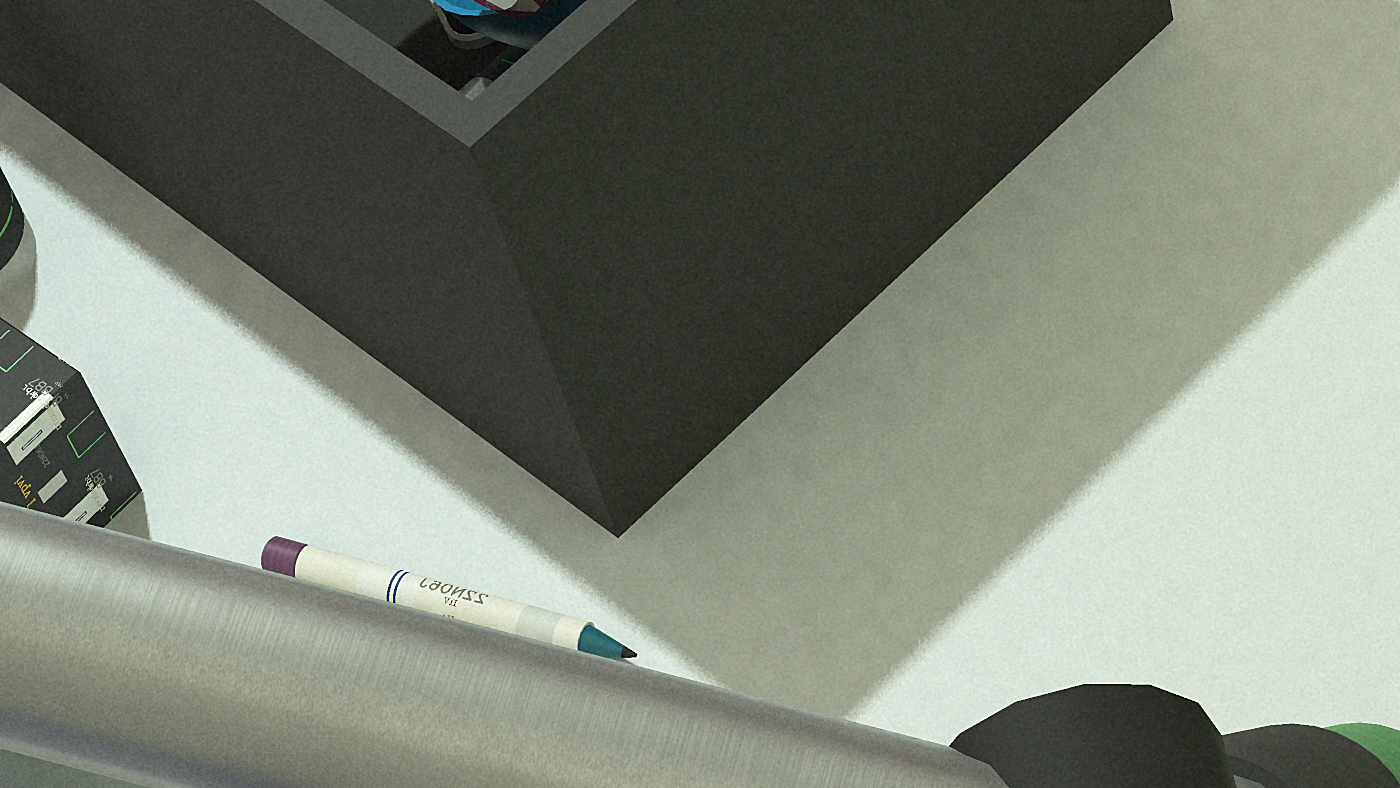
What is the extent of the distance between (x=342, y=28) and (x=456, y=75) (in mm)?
277

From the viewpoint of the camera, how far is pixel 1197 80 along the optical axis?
1.614 m

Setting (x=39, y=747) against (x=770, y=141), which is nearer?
(x=39, y=747)

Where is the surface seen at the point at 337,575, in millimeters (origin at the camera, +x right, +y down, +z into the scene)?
(-130, 65, 1539)

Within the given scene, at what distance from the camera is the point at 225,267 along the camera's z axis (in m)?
1.656

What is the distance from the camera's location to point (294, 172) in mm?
1527

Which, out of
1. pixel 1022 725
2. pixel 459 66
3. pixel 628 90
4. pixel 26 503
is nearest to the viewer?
pixel 1022 725

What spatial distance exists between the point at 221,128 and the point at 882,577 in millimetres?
290

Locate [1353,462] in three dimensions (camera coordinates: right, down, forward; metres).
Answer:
(0.227, 0.024, 1.496)

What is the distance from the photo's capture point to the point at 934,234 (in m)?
1.589

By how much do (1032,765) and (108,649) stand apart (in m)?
0.220

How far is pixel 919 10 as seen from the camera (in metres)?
1.510

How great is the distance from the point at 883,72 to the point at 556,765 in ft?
1.809

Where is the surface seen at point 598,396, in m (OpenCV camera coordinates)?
(-0.035, 0.001, 1.488)

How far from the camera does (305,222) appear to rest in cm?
155.9

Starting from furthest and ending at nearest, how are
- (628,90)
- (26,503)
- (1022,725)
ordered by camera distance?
(26,503), (628,90), (1022,725)

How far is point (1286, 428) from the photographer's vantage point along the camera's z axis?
1510 millimetres

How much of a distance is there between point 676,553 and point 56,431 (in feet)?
0.746

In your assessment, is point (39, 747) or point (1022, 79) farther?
point (1022, 79)

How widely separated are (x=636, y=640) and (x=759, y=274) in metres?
0.136

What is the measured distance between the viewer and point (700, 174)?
146.6 cm

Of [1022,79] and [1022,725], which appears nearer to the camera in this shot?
[1022,725]

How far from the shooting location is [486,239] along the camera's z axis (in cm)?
141.9
